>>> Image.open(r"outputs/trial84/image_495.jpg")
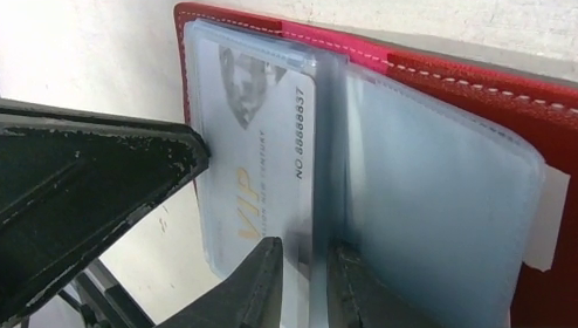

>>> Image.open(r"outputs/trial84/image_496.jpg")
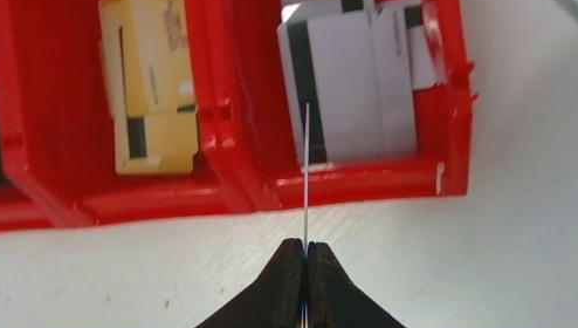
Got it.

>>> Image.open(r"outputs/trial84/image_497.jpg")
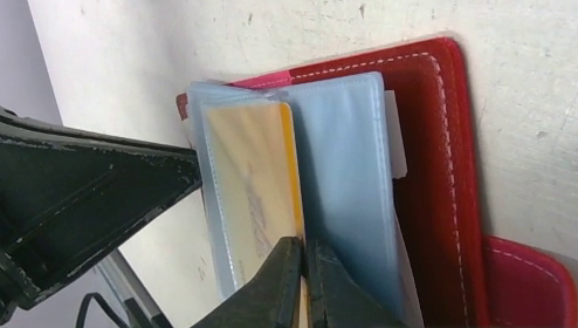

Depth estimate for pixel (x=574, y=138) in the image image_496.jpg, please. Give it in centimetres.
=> About 28.6 cm.
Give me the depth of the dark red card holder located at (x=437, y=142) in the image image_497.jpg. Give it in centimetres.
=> 10.7 cm or so.
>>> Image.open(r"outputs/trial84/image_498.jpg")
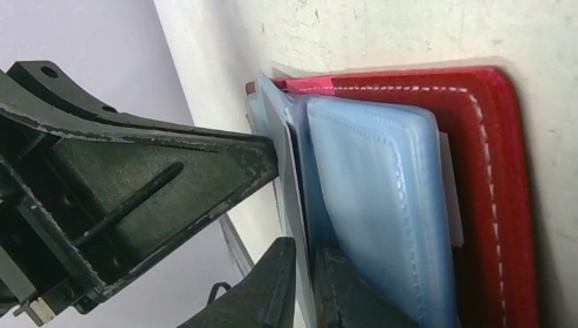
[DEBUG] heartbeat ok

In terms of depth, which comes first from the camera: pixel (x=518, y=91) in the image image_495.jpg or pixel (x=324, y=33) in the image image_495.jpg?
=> That's pixel (x=518, y=91) in the image image_495.jpg.
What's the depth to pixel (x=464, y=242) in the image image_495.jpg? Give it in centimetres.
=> I'd say 10.3 cm.
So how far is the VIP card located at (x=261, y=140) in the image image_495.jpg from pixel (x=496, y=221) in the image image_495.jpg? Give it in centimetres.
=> roughly 7.2 cm
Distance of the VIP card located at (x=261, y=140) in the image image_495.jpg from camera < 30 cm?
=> Yes
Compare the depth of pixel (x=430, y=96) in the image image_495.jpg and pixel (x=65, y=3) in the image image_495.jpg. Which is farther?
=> Pixel (x=65, y=3) in the image image_495.jpg is farther.
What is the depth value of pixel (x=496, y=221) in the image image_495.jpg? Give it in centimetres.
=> It's roughly 9.5 cm from the lens.
